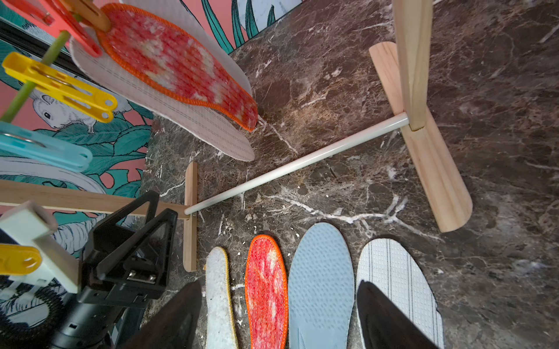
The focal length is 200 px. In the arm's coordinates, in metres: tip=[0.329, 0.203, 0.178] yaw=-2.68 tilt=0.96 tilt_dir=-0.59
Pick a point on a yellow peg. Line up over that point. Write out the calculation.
Yellow peg: pixel (61, 84)
Going straight down, the gripper lands at: (362, 268)
Offset right in the image ≈ -0.125 m
Offset up in the image ≈ 0.118 m
Image right, in the arm's axes = (cos(yaw), sin(yaw)) = (cos(-2.68), sin(-2.68)) = (-0.895, -0.445)
Image up, in the arm's axes = (-sin(yaw), cos(yaw)) = (0.445, -0.895)
Move = offset right × image right + offset up × image up = -0.125 × (-0.895, -0.445) + 0.118 × (0.445, -0.895) = (0.164, -0.050) m
Target = tip + move = (0.329, 0.203) + (0.164, -0.050) = (0.493, 0.153) m
Length of the move = √(0.164² + (-0.050)²) = 0.171 m
Lined up before moving (within 0.02 m)? 0.171 ≥ 0.02, so no
